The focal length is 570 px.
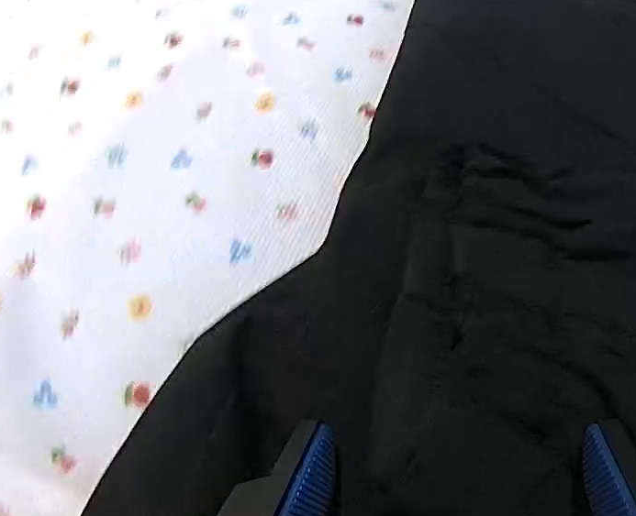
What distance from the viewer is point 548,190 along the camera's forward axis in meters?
0.167

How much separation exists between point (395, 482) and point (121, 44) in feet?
0.625

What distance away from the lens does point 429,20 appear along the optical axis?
0.203m

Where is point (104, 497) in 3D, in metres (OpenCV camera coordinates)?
(-0.052, 0.053, 0.116)

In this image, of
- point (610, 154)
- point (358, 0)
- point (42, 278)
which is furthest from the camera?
point (358, 0)

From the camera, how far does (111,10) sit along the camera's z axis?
21.8cm

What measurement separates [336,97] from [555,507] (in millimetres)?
158

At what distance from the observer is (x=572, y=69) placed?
0.201 m

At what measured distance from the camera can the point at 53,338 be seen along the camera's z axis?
0.496 feet

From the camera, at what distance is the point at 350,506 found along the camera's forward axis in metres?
0.120

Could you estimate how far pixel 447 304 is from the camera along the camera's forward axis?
0.143 metres

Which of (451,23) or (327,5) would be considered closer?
(451,23)

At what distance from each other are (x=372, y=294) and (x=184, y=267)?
2.34 inches

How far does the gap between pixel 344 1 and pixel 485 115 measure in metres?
0.098

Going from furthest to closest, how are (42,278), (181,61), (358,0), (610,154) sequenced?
(358,0) → (181,61) → (610,154) → (42,278)

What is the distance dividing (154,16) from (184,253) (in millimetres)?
114

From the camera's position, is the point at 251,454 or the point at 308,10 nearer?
the point at 251,454

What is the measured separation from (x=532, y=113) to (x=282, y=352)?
4.81 inches

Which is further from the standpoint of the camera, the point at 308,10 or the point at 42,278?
the point at 308,10

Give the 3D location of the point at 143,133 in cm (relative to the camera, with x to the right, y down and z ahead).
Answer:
(-6.3, -4.3, 18.9)

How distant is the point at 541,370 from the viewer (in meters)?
0.136

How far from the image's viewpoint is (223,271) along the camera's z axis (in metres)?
0.168

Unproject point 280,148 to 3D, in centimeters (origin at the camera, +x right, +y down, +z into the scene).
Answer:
(-1.4, -3.7, 19.3)
